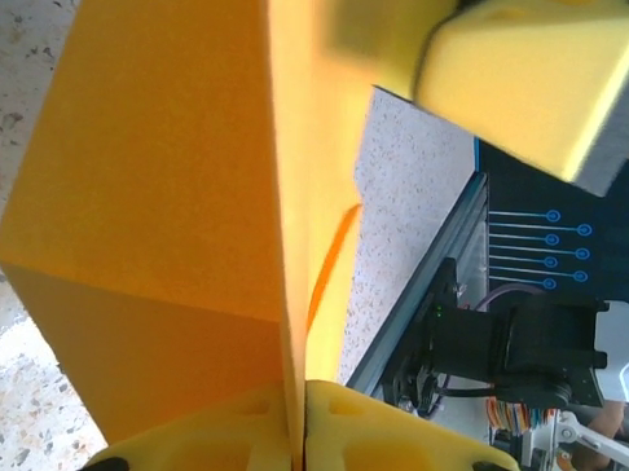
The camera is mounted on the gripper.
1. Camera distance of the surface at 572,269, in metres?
About 0.729 m.
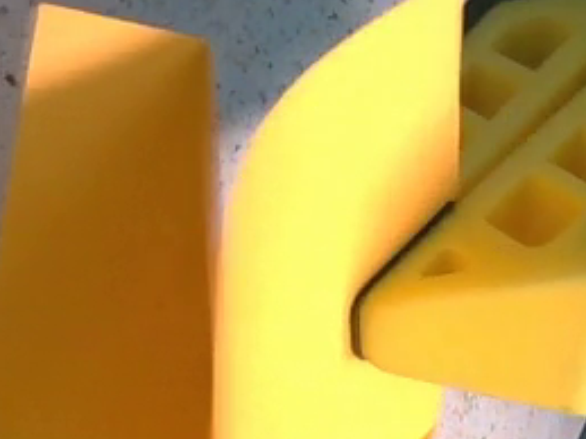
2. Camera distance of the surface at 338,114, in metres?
About 0.107 m.
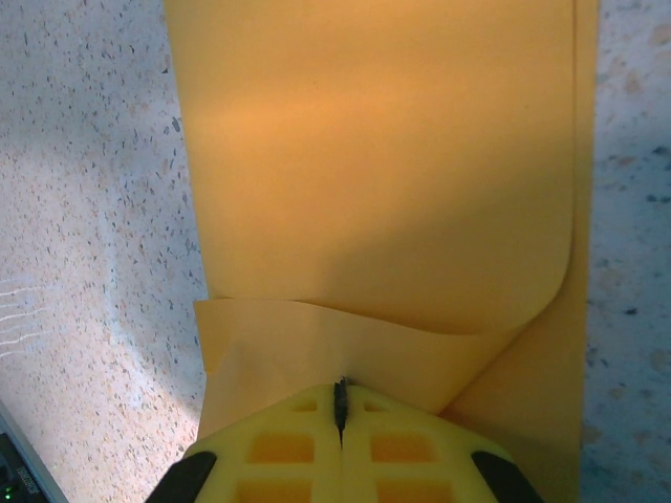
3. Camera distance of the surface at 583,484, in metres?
About 0.065 m.
